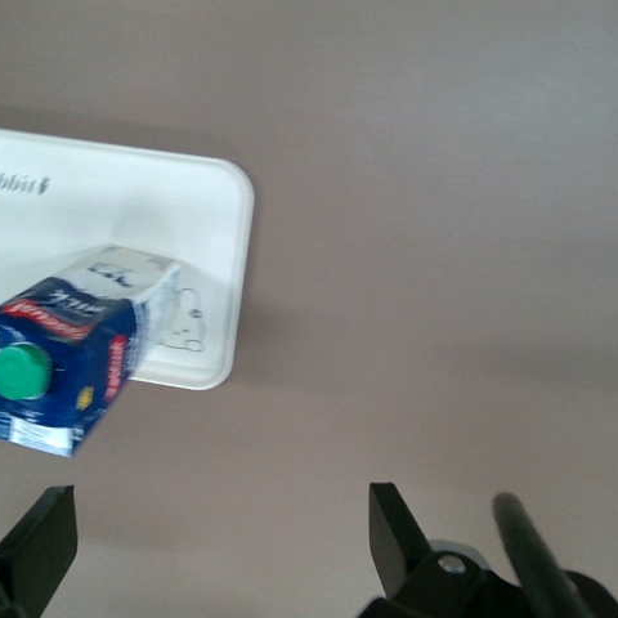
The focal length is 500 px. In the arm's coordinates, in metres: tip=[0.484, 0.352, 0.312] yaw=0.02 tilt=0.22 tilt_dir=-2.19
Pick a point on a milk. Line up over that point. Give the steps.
Milk: at (71, 363)
Where the gripper would land: (284, 279)
Error right in the image ≈ -0.112 m
Error up in the image ≈ -0.007 m
Image right, in the arm's axes = (cos(yaw), sin(yaw)) = (cos(0.02), sin(0.02)) = (1.000, 0.020)
Image up, in the arm's axes = (-sin(yaw), cos(yaw)) = (-0.020, 1.000)
Move = error right · image right + error up · image up = -0.112 · (1.000, 0.020) + (-0.007) · (-0.020, 1.000) = (-0.112, -0.009) m
New position = tip + move = (0.484, 0.352) + (-0.112, -0.009) = (0.372, 0.343) m
Distance to move = √((-0.112)² + (-0.009)²) = 0.112 m
Lined up before the move (within 0.02 m)? 0.112 ≥ 0.02, so no
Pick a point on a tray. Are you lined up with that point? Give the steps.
Tray: at (98, 207)
Where the gripper would land: (284, 279)
Error right in the image ≈ -0.171 m
Error up in the image ≈ 0.065 m
Image right, in the arm's axes = (cos(yaw), sin(yaw)) = (cos(0.02), sin(0.02)) = (1.000, 0.020)
Image up, in the arm's axes = (-sin(yaw), cos(yaw)) = (-0.020, 1.000)
Move = error right · image right + error up · image up = -0.171 · (1.000, 0.020) + 0.065 · (-0.020, 1.000) = (-0.172, 0.062) m
New position = tip + move = (0.484, 0.352) + (-0.172, 0.062) = (0.312, 0.414) m
Distance to move = √((-0.172)² + 0.062²) = 0.183 m
Lined up (within 0.02 m)? 0.183 ≥ 0.02, so no
